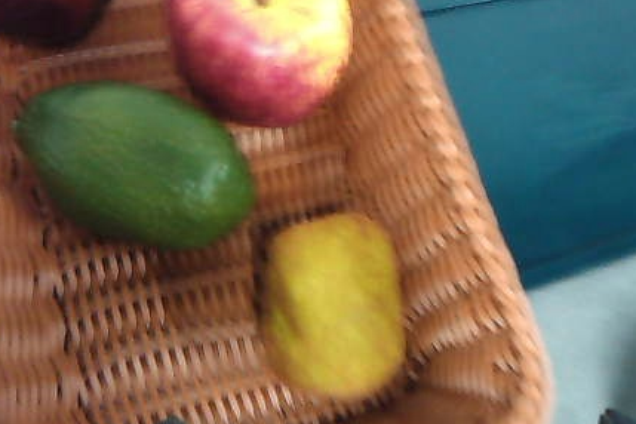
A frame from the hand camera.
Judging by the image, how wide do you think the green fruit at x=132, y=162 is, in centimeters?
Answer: Approx. 5.5 cm
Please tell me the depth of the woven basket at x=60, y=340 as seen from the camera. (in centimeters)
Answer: Approx. 25.2 cm
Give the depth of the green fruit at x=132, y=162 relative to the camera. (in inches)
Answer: Approx. 9.3 in
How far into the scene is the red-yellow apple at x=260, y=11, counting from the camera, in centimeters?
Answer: Approx. 24.6 cm
